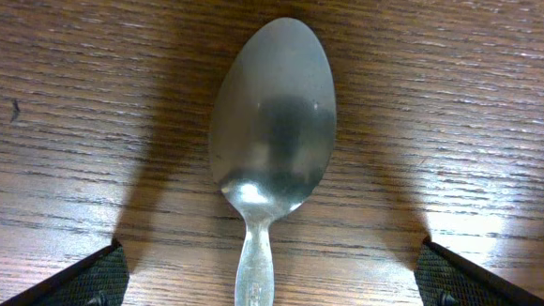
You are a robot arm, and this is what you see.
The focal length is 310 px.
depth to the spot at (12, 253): 3.8 in
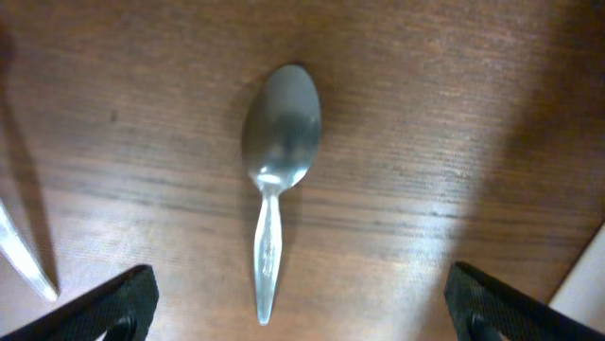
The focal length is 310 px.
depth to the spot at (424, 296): 6.2 in
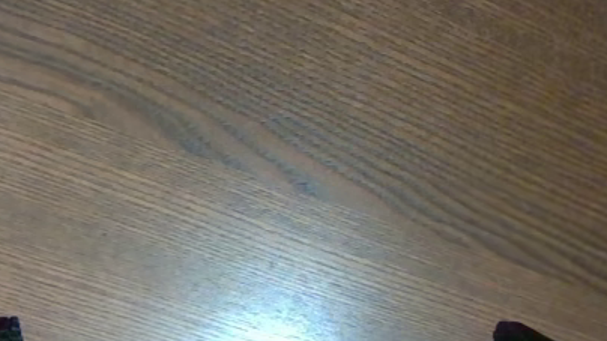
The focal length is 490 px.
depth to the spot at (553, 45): 8.3 in
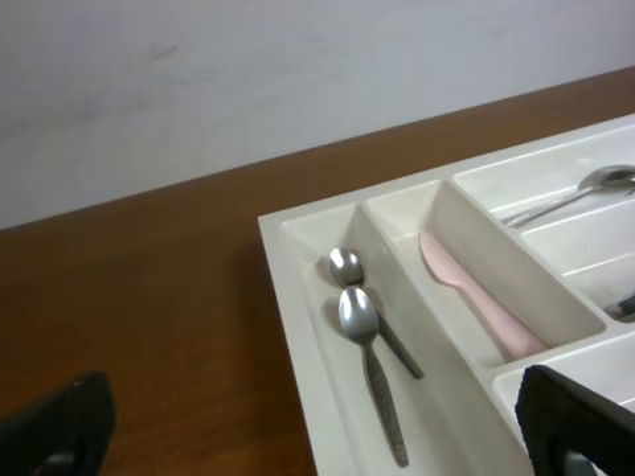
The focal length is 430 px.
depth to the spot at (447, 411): 10.0 in
